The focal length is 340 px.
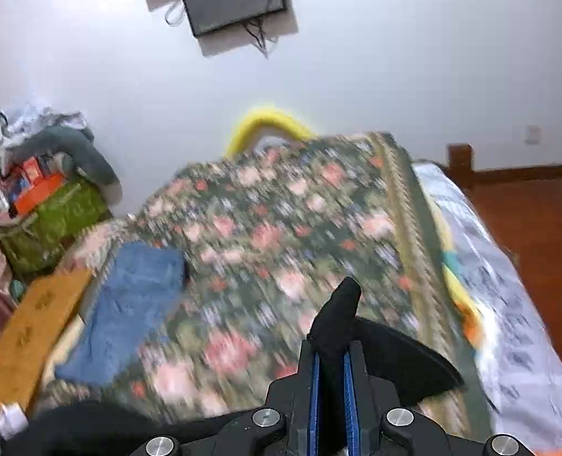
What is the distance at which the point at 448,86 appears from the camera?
126.1cm

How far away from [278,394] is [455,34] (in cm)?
152.9

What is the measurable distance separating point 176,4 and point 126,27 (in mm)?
268

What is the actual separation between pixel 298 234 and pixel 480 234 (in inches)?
12.03

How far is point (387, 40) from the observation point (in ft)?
3.931

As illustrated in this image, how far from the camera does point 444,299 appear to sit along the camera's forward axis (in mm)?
386

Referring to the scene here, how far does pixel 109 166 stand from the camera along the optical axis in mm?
1620

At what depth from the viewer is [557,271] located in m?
0.943

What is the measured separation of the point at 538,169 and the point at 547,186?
0.341ft

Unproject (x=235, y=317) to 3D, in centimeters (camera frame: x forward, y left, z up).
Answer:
(42.1, 6.0, -11.2)

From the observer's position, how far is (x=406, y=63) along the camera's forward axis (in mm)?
1243

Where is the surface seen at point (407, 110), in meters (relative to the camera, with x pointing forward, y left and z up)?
(1.358, -0.536, 0.533)

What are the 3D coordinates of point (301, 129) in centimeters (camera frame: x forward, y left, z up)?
(145.2, -8.1, 43.6)

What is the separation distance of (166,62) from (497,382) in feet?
5.252

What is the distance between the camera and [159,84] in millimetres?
1413

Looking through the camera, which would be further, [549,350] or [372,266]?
[372,266]

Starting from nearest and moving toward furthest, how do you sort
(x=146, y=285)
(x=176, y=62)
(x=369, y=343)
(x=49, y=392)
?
(x=369, y=343) → (x=49, y=392) → (x=146, y=285) → (x=176, y=62)

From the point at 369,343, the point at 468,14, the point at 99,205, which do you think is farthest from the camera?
the point at 99,205

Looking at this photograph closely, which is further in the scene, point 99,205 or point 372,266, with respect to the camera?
point 99,205

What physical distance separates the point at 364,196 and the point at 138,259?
18.63 inches

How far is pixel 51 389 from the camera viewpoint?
0.473m

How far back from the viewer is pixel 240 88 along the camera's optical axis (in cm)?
139.6

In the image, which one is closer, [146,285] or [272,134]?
[146,285]
